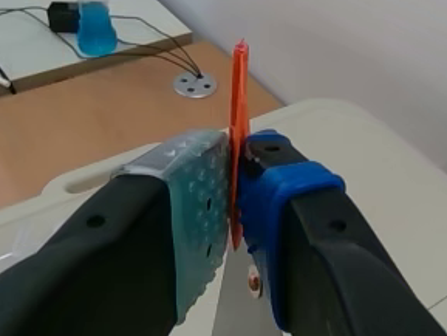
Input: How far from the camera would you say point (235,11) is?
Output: 105.0 centimetres.
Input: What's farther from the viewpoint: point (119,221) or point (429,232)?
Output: Point (429,232).
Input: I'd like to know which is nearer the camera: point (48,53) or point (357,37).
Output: Point (357,37).
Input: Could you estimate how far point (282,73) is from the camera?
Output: 99.9 centimetres.
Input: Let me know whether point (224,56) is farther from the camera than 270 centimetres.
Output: No.
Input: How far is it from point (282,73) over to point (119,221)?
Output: 92.8 centimetres.
